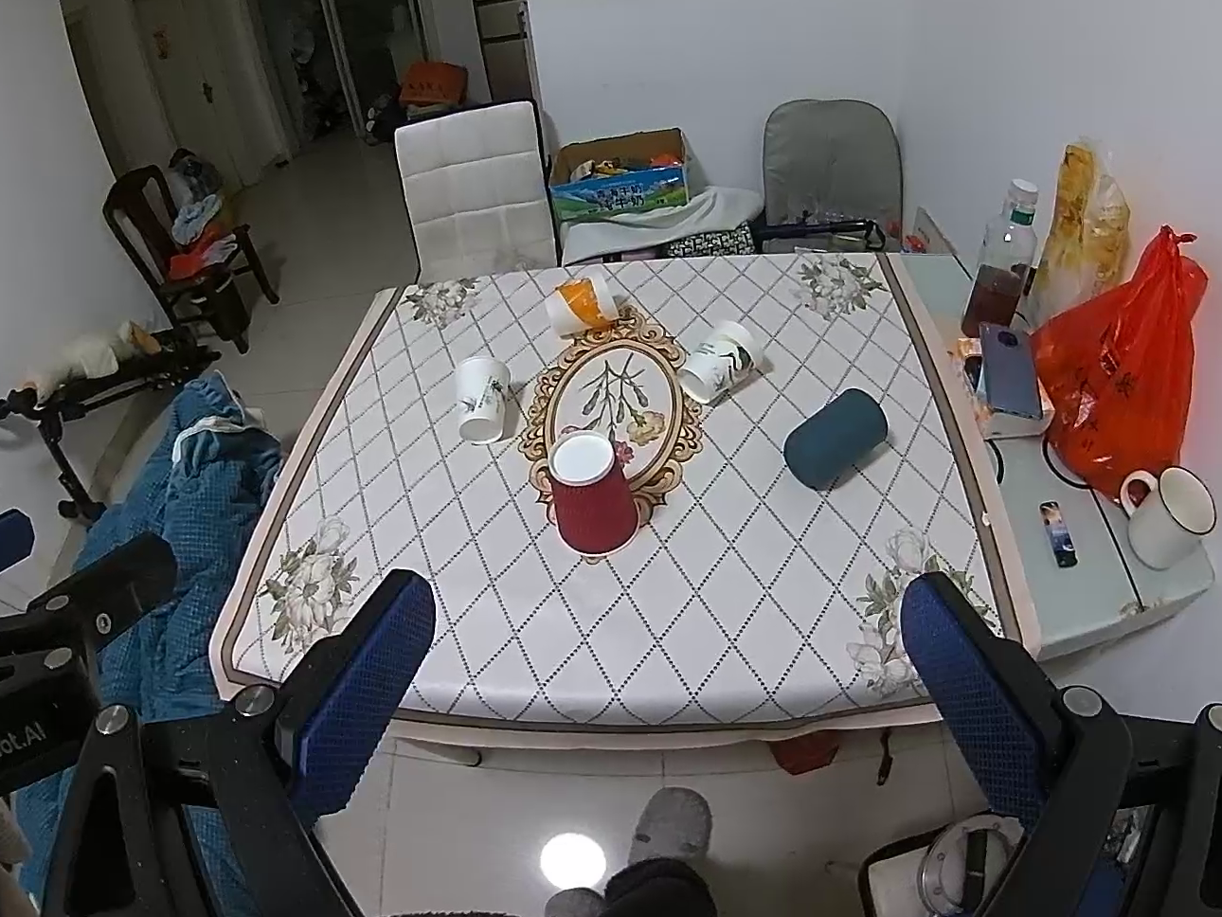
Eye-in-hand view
In the camera view, does sliding the white flowered cup seen at (725, 359) toward the white mug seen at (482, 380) mean moving it left or right?
left
If a pan meant to centre the red bag seen at (1114, 363) went the wrong way, which edge of the view would the red bag seen at (1114, 363) drift toward, left or right?
right
With the gripper at the image centre, which of its sides is less likely to bump the red bag seen at (1114, 363), right or left?
left
Is a leftward move in the image the correct choice for getting from the white mug to the white flowered cup seen at (725, 359)?
no
Would a camera move just long enough to touch the orange-and-white cup seen at (583, 303) be too short to touch the red cup seen at (593, 504)?
no
